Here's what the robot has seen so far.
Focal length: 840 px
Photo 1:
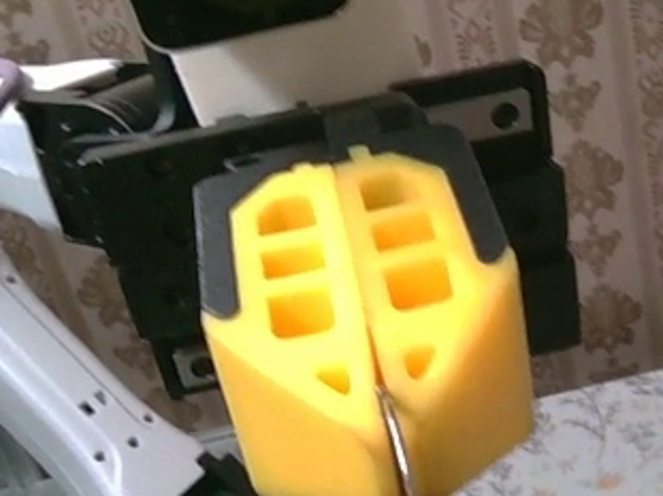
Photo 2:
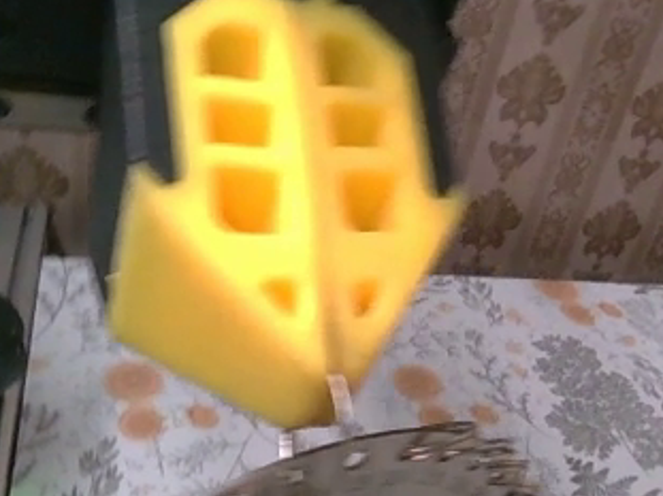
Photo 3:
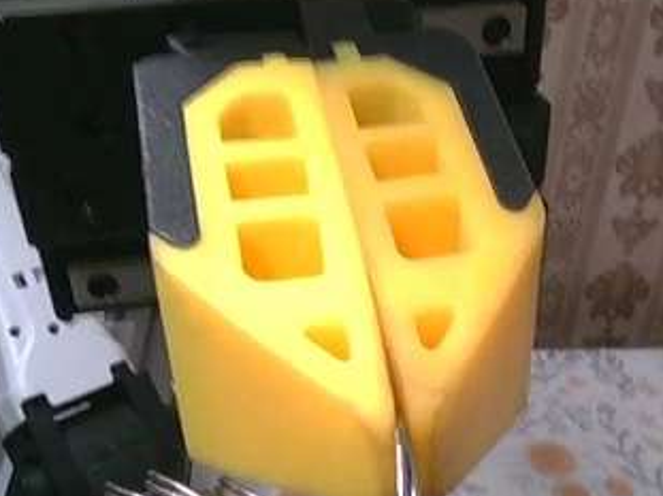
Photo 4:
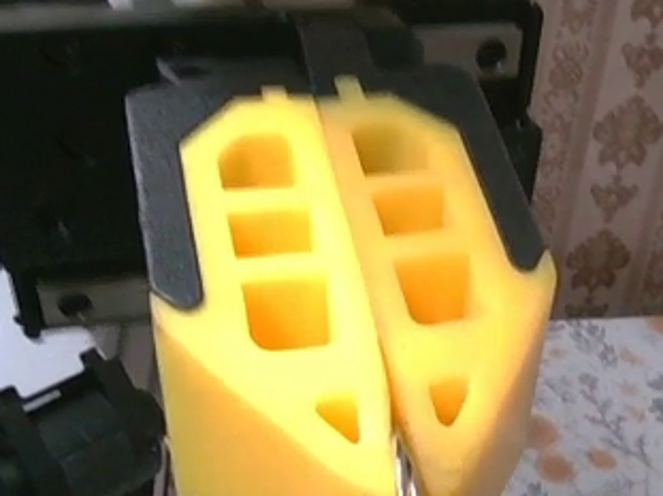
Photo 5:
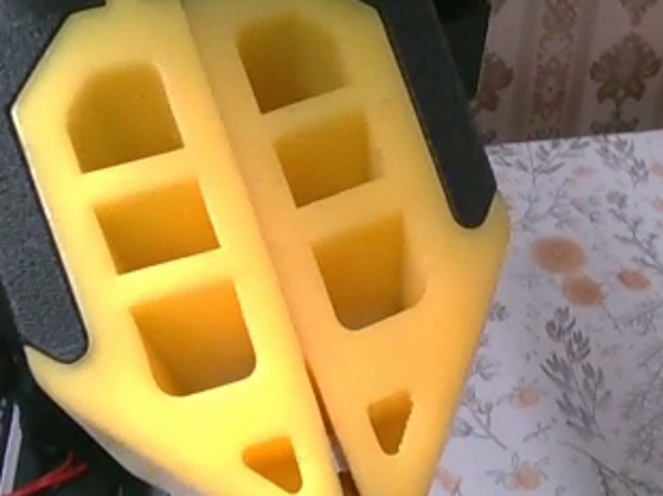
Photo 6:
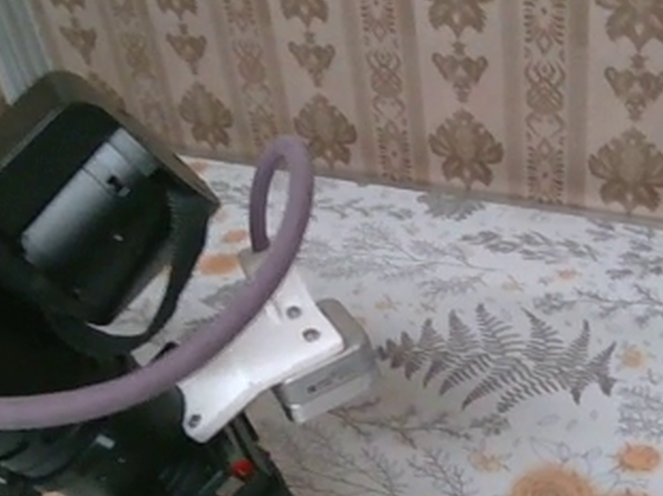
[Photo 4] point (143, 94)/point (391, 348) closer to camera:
Point (391, 348)
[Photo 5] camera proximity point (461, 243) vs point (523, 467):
Point (461, 243)
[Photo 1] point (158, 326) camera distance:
18.9 cm
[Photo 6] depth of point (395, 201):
70.3 cm
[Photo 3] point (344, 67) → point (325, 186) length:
2.6 cm
